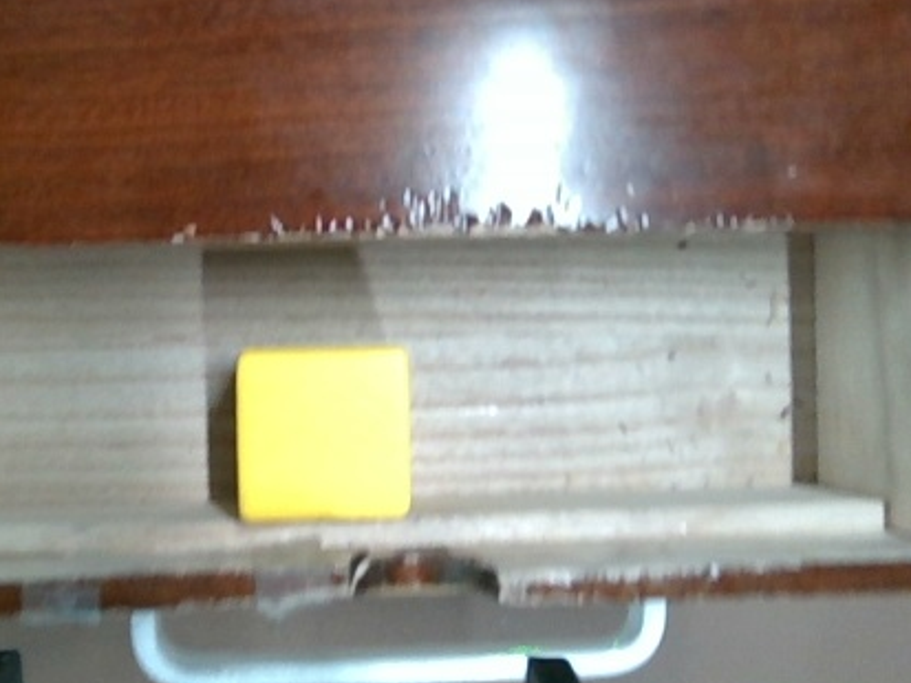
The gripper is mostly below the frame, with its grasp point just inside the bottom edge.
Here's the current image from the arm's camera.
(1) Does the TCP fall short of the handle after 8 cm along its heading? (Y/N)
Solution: Y
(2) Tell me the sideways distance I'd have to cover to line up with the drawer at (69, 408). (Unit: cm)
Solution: 7.8 cm to the left
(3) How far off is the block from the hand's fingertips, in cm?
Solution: 9.2 cm
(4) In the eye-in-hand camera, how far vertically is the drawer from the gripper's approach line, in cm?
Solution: 3.1 cm up
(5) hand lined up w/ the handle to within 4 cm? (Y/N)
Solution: N
